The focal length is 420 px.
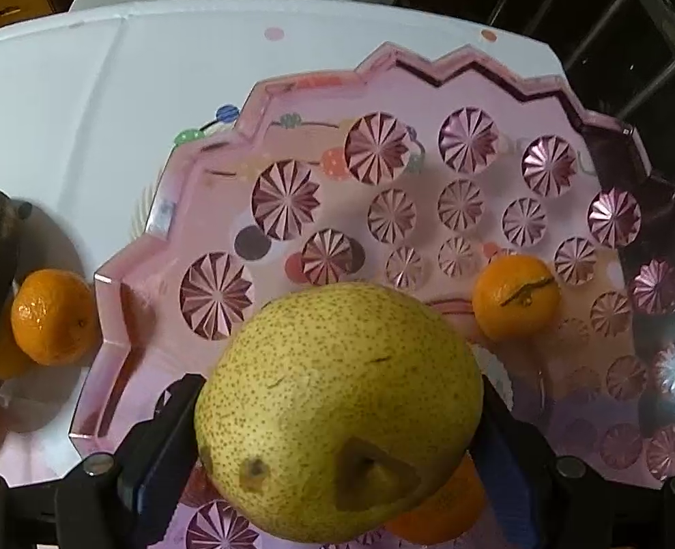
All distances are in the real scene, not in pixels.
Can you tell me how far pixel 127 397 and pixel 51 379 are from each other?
0.297 feet

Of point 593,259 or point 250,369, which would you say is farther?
point 593,259

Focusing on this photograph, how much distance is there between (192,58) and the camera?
216 mm

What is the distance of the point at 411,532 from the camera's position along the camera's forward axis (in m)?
0.131

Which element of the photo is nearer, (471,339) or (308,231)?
(308,231)

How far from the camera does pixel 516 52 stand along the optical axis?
259 millimetres

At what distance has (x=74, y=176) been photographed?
18.6 cm

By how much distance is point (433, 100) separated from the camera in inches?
6.21

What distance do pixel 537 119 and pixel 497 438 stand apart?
142 mm

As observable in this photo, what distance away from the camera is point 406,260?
186 mm

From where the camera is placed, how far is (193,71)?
214mm

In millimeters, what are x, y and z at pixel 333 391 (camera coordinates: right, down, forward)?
(-1, 23, 79)

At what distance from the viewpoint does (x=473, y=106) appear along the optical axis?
6.37 inches

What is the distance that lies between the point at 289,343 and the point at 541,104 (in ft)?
0.504

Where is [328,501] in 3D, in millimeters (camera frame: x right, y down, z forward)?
(-2, 48, 81)

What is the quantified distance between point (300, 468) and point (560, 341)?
6.49 inches

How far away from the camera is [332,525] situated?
8.4cm

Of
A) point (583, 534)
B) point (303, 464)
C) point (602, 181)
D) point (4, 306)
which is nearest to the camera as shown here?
point (583, 534)

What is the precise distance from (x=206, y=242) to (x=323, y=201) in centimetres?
5.0

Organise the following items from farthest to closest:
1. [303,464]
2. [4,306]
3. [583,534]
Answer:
[4,306] > [303,464] > [583,534]

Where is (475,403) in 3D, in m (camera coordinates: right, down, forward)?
(0.033, 0.031, 0.093)

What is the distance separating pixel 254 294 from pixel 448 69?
0.116 meters

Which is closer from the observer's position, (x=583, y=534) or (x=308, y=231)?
(x=583, y=534)
